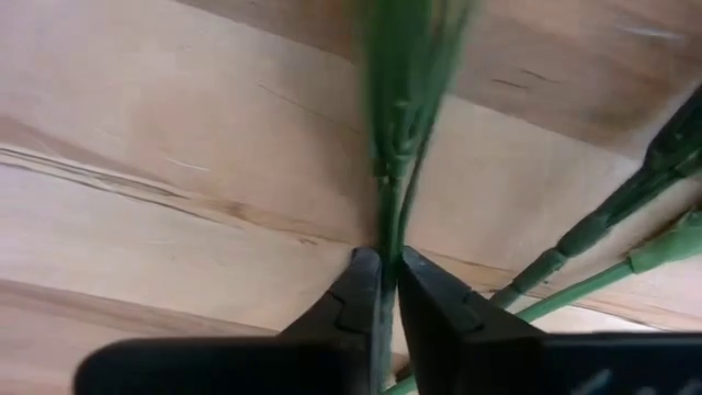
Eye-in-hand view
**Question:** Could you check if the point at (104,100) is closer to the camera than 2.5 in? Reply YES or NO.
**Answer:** NO

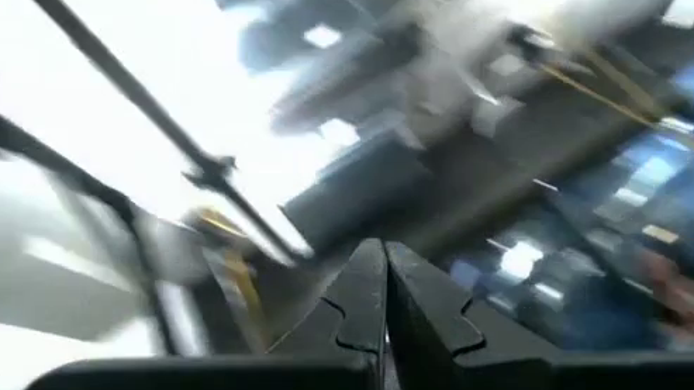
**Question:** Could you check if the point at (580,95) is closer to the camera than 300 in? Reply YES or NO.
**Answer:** YES

